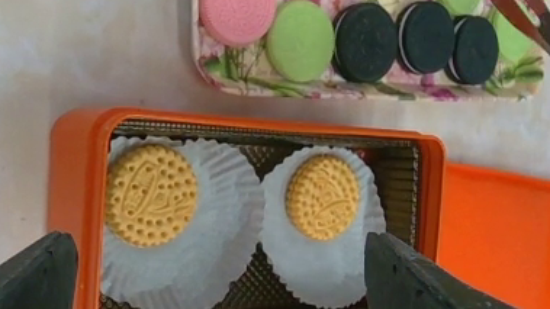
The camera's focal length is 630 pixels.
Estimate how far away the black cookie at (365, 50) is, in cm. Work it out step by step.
True size ≈ 4.5 cm
Opposite edges: (365, 3), (365, 81)
Apparent size = 81 − 3 = 78 px
Distance from the camera = focal length × true size ÷ apparent size = 630 × 4.5 ÷ 78 = 36.3 cm
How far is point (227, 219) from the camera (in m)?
0.32
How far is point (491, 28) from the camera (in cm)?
42.2
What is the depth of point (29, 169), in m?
0.28
